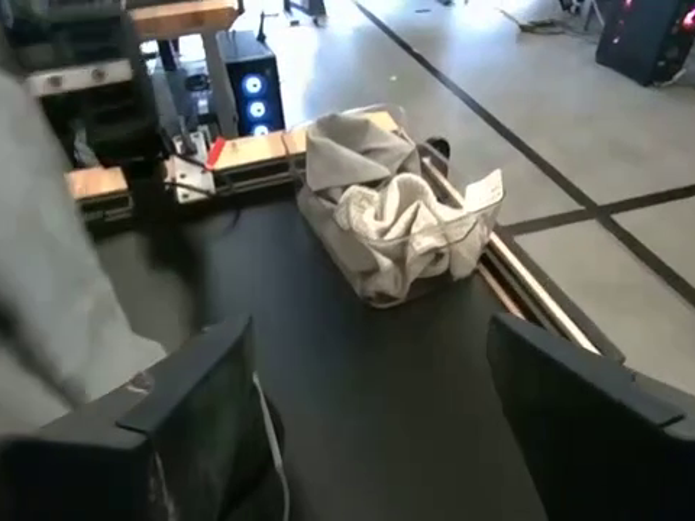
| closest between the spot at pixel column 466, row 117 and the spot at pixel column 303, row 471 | the spot at pixel column 303, row 471 |
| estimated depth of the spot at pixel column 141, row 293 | 20.8 inches |
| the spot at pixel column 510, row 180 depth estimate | 83.6 inches |
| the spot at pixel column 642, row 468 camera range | 2.5 inches |
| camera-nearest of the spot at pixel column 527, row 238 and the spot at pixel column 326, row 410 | the spot at pixel column 326, row 410 |
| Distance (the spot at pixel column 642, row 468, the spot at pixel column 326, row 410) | 14.7 inches |
